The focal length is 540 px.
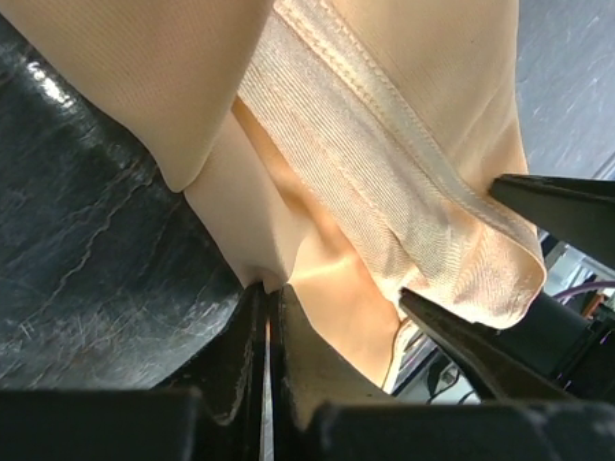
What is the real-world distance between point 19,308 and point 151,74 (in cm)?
5.0

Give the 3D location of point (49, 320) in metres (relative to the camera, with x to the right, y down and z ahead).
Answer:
(-0.051, 0.018, 0.103)

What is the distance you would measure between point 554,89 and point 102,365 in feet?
0.768

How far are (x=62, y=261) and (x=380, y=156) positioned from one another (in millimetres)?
82

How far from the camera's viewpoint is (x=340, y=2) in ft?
0.365

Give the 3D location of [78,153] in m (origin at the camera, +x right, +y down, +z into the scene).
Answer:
(-0.038, -0.013, 0.087)

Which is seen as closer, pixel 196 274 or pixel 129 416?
pixel 129 416

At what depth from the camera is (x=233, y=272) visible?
14.3 centimetres

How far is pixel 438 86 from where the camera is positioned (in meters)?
0.147

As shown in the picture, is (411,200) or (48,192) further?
(411,200)

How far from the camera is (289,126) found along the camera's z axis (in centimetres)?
11.8

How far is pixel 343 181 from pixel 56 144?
0.075 m

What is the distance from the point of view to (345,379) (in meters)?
0.084

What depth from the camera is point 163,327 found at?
0.436 feet

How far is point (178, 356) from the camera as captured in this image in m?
0.146

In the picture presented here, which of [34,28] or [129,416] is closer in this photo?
[129,416]

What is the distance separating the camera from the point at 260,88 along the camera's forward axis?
4.25 inches

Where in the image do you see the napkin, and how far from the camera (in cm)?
(404, 60), 13.3 cm
